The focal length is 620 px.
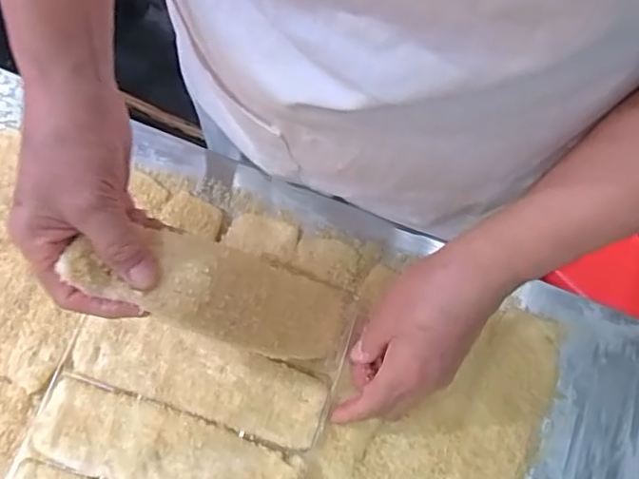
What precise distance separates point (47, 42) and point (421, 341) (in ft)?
0.905

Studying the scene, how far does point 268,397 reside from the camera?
1.494ft

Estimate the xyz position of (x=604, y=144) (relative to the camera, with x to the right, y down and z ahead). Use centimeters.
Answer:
(15.8, -5.3, 34.4)

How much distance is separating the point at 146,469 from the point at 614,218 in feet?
1.152

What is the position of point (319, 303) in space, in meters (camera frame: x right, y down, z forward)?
(0.000, 0.046, 0.442)

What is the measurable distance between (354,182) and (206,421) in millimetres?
203

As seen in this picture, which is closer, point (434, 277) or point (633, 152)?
point (633, 152)

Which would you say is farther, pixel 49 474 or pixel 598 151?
pixel 49 474

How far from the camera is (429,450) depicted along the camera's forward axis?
45.8cm

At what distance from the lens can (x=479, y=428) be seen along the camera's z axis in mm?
459

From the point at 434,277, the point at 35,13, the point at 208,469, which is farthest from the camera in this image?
the point at 208,469

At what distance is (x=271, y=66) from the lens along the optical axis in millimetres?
338

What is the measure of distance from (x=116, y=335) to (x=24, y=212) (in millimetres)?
158

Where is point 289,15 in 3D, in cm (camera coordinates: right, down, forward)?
(-1.4, -10.8, 29.7)

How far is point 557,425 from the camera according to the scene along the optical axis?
47.8cm

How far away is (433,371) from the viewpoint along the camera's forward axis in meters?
0.392

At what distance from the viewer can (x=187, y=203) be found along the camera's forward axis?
52.1 centimetres

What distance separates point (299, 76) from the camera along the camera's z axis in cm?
32.7

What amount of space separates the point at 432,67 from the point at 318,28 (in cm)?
6.0

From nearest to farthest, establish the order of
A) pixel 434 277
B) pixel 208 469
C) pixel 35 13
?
pixel 35 13
pixel 434 277
pixel 208 469

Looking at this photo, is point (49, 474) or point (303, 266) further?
point (303, 266)

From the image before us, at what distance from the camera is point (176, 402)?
0.452 metres

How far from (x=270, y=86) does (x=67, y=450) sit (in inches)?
11.84
